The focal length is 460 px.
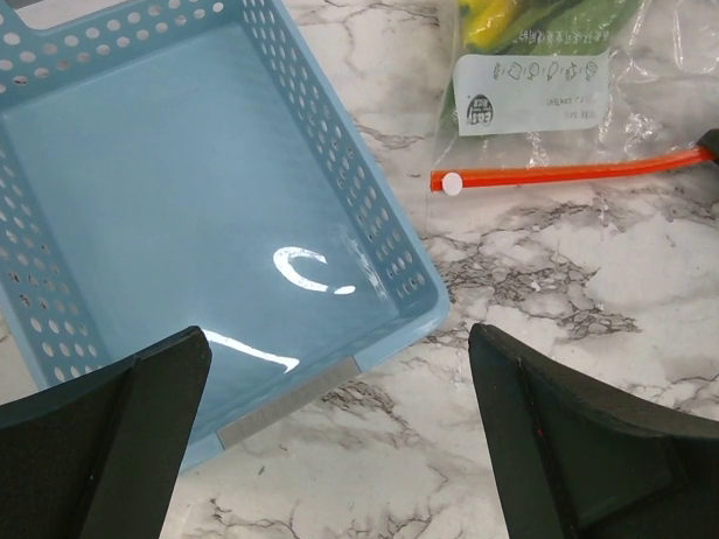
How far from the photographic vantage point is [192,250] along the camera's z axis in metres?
0.326

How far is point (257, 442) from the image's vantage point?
1.005ft

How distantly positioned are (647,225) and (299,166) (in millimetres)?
289

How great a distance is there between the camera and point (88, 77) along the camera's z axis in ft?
1.122

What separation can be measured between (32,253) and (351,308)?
205mm

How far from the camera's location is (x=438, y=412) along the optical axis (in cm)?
32.5

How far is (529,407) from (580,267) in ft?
0.981

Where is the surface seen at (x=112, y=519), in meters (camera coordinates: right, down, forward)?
(-0.049, 0.050, 0.089)

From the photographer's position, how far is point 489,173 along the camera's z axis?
319mm

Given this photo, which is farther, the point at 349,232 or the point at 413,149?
the point at 413,149

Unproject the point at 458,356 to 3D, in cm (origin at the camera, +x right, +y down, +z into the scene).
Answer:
(7.3, 6.4, 33.5)

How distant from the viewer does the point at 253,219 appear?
33.7 centimetres

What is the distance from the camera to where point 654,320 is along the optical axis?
0.360 metres

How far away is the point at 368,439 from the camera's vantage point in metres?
0.315

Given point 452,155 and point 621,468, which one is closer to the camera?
point 621,468

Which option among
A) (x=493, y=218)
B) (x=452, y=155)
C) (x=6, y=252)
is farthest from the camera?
(x=493, y=218)

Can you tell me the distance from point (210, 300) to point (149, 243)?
0.197 feet
